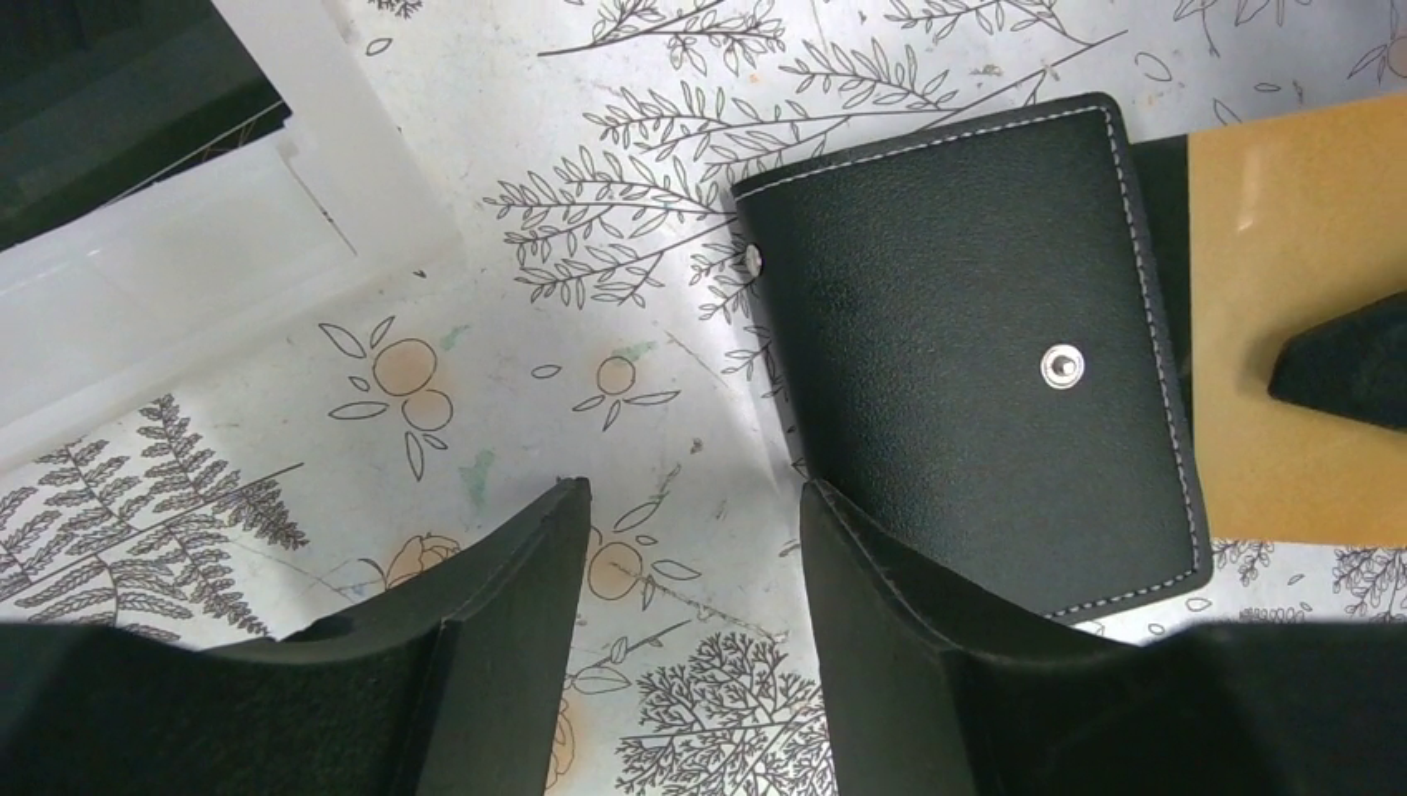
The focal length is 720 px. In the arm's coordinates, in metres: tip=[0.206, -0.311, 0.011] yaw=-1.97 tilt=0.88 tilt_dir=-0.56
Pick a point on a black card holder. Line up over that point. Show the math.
Black card holder: pixel (959, 281)
Where the gripper would land: (691, 491)
Gap right in the image: about 0.050 m
Gap up in the image: about 0.044 m
Image right, in the arm's axes = (cos(yaw), sin(yaw)) = (cos(-1.97), sin(-1.97)) = (-0.389, -0.921)
Image up, in the arm's axes = (-sin(yaw), cos(yaw)) = (0.921, -0.389)
Move = gap right * image right + gap up * image up = 0.050 * (-0.389, -0.921) + 0.044 * (0.921, -0.389) = (0.021, -0.063) m
New position = tip + move = (0.206, -0.311) + (0.021, -0.063) = (0.227, -0.374) m
Distance to move = sqrt(0.021^2 + (-0.063)^2) = 0.066 m
Already lined up (within 0.02 m)? 0.066 >= 0.02, so no
